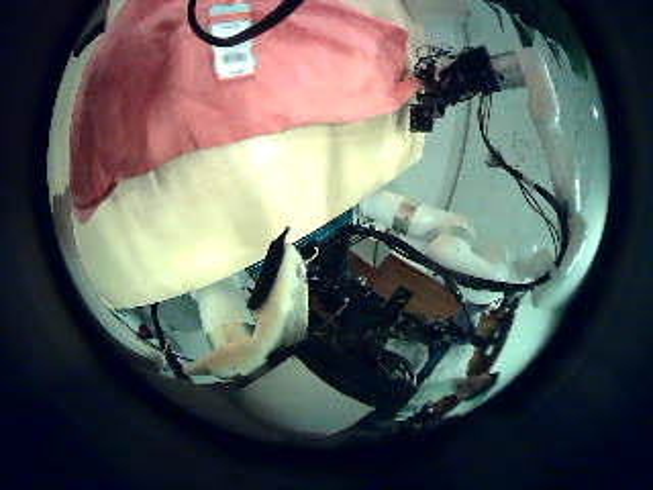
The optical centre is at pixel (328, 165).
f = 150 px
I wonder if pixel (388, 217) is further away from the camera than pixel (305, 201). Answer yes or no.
yes
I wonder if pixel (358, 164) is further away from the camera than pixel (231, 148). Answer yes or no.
yes
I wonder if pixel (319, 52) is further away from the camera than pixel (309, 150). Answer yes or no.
no
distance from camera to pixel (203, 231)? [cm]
approximately 15.9 cm
